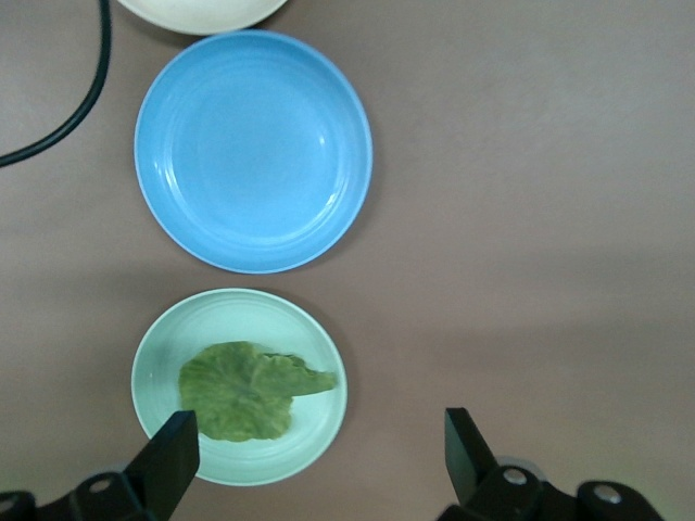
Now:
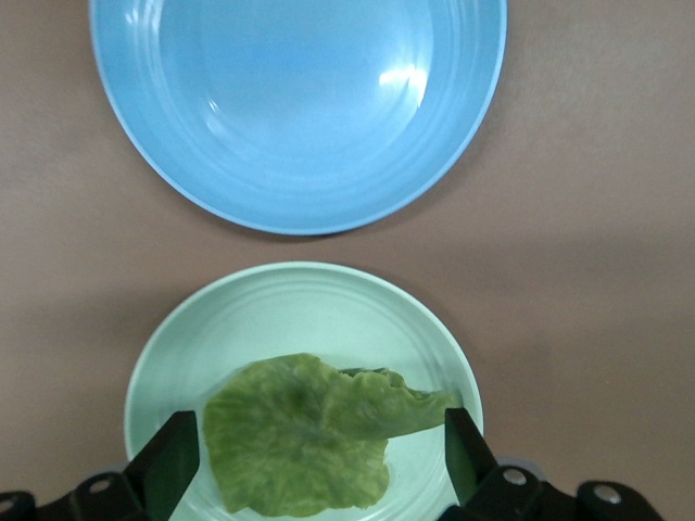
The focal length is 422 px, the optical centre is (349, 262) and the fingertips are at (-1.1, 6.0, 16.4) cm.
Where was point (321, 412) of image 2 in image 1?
[251, 378]
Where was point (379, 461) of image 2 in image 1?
[286, 411]
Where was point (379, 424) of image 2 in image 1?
[285, 388]
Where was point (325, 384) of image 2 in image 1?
[255, 361]
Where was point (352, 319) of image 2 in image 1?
[275, 323]
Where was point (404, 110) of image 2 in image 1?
[317, 205]
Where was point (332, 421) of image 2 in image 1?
[257, 383]
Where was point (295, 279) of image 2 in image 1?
[242, 297]
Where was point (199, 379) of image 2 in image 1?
[178, 351]
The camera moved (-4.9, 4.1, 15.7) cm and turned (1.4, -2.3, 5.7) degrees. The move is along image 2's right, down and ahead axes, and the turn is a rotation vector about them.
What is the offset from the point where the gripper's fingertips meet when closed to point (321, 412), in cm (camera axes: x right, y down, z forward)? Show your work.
Match in image 1: (251, 378)
Lens distortion: small
Corrected for the turn = (251, 378) rotated by (-1.4, 2.3, -5.7) degrees = (280, 397)
Parallax in x = 280 - 321 = -41 px
Pixels from centre = 280 - 349 = -69 px
Depth = (focal length * move right - pixels from centre * move ahead) / parallax = (422 * (-4.9) - (-69) * 15.7) / (-41) = (-2067.8 - (-1083.3)) / (-41) = -984.5 / (-41) = 24.0 cm
Right of the camera = (x - centre x) * depth / focal length = (321 - 349) * 24.0 / 422 = -1.6 cm
Down from the camera = (y - centre y) * depth / focal length = (412 - 262) * 24.0 / 422 = 8.5 cm
From the fingertips = (right, down, depth) - fingertips = (-1.6, 8.5, 24.0) - (-1.1, 6.0, 16.4) = (-0.5, 2.5, 7.6) cm
Would closing now pinch that exact spot? no
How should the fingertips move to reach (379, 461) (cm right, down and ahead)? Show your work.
Match in image 1: (286, 411)
Lens distortion: small
Corrected for the turn = (286, 411) rotated by (-1.4, 2.3, -5.7) degrees = (318, 427)
Parallax in x = 318 - 379 = -61 px
Pixels from centre = 318 - 349 = -31 px
Depth = (focal length * move right - pixels from centre * move ahead) / parallax = (422 * (-4.9) - (-31) * 15.7) / (-61) = (-2067.8 - (-486.7)) / (-61) = -1581.1 / (-61) = 25.9 cm
Right of the camera ~ 1.8 cm
Down from the camera ~ 12.4 cm
From the fingertips = (right, down, depth) - fingertips = (1.8, 12.4, 25.9) - (-1.1, 6.0, 16.4) = (2.9, 6.4, 9.5) cm
Would closing now pinch that exact spot? no
